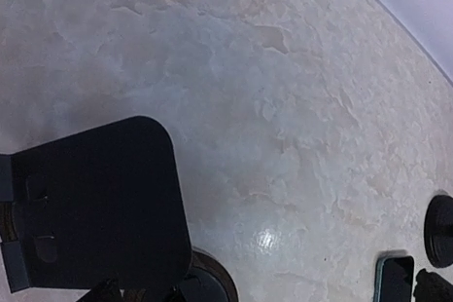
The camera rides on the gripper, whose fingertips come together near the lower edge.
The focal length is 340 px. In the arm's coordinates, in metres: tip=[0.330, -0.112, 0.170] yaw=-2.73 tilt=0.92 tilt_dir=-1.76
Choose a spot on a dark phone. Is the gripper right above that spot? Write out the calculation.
Dark phone: pixel (395, 270)
Going straight down, the gripper lands at: (133, 252)
Offset right in the picture: about 0.296 m
Offset up in the picture: about -0.046 m
Picture right, in the arm's axes = (cos(yaw), sin(yaw)) = (cos(-2.73), sin(-2.73)) = (-0.916, -0.400)
Picture up, in the arm's axes = (-sin(yaw), cos(yaw)) = (0.400, -0.916)
Move = offset right * picture right + offset up * picture up = 0.296 * (-0.916, -0.400) + (-0.046) * (0.400, -0.916) = (-0.290, -0.076) m
Target = tip + move = (0.330, -0.112) + (-0.290, -0.076) = (0.040, -0.188) m
Length of the move = sqrt((-0.290)^2 + (-0.076)^2) = 0.300 m
Lined up (within 0.02 m)? 0.300 >= 0.02, so no
